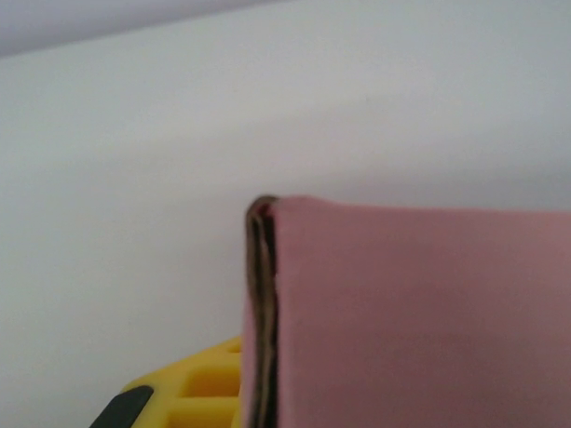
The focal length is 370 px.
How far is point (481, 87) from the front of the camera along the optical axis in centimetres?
29.1

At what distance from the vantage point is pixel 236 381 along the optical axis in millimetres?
72

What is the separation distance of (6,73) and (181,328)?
1.027ft

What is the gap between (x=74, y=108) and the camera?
0.999ft

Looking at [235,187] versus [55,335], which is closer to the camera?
[55,335]

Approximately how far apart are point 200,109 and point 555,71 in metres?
0.291

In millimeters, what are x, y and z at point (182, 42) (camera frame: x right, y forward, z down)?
(-100, 348, -165)

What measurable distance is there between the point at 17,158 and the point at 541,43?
445 millimetres

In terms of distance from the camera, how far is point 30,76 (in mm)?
331

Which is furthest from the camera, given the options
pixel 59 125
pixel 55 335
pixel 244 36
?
pixel 244 36

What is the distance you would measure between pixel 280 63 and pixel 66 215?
0.695ft

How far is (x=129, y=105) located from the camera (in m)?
0.302

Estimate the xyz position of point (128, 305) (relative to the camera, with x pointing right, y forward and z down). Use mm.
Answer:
(-91, 209, 53)

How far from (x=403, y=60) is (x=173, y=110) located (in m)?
0.200

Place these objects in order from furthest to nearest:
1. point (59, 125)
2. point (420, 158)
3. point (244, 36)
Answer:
1. point (244, 36)
2. point (59, 125)
3. point (420, 158)

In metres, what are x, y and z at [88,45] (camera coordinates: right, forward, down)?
(-0.195, 0.354, -0.167)

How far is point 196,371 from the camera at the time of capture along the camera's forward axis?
0.069m

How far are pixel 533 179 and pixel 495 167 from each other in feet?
0.079

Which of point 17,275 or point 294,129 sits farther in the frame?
point 294,129

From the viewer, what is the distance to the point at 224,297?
209 millimetres

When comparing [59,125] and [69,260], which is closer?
[69,260]

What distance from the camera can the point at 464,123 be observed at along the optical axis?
27.2 centimetres

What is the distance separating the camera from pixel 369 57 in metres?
0.320
